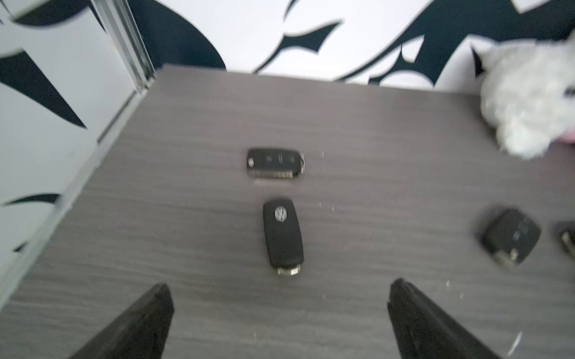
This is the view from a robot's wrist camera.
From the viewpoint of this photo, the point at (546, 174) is 32 cm away.
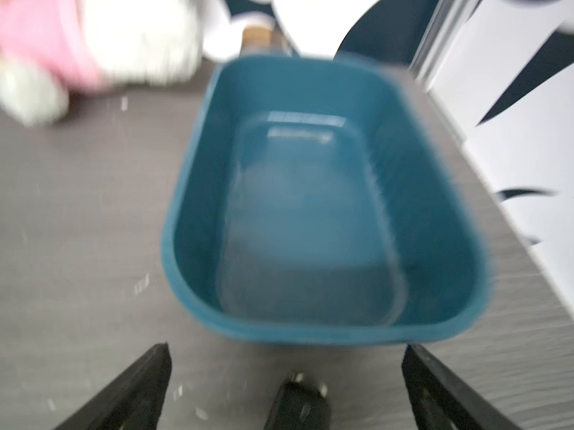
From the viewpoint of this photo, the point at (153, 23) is 23 cm away.
